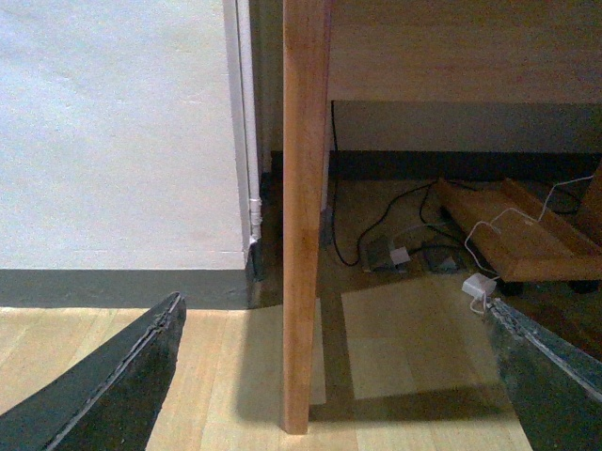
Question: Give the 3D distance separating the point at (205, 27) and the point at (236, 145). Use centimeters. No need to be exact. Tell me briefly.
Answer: The point at (205, 27) and the point at (236, 145) are 19 centimeters apart.

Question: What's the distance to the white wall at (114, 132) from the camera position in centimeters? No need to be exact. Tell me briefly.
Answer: The camera sees the white wall at (114, 132) at a depth of 62 centimeters.

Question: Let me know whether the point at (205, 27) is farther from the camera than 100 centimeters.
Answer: No.

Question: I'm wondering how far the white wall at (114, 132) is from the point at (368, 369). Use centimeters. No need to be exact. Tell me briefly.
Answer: Going straight from the point at (368, 369) to the white wall at (114, 132) covers 62 centimeters.

